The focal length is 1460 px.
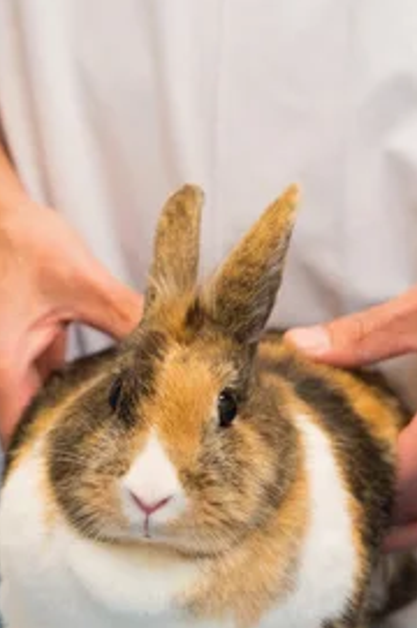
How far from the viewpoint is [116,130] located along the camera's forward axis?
127 centimetres

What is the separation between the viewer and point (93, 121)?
1.28 metres

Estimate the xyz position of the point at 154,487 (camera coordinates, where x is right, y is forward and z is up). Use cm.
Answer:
(-3, 87, -10)

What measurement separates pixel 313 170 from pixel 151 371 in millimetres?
355

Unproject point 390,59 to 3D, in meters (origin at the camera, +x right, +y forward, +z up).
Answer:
(0.14, 1.16, 0.20)

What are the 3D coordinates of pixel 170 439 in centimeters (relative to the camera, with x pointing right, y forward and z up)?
(-2, 90, -8)

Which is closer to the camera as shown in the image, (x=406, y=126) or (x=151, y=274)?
(x=151, y=274)

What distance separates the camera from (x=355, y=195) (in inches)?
47.2

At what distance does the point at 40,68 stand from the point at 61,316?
246 millimetres

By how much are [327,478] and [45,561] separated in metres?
0.20

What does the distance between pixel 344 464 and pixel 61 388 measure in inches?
8.7

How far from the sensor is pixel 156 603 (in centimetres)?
91

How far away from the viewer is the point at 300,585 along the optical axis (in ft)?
3.18

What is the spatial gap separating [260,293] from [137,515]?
167 mm

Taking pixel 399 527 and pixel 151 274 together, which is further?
pixel 399 527

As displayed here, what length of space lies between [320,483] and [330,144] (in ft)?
1.07

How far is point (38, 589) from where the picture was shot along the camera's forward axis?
952 mm

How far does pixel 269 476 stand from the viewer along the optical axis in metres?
0.94

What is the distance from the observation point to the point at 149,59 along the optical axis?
125 centimetres

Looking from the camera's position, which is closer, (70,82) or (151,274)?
(151,274)

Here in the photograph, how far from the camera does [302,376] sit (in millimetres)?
1108
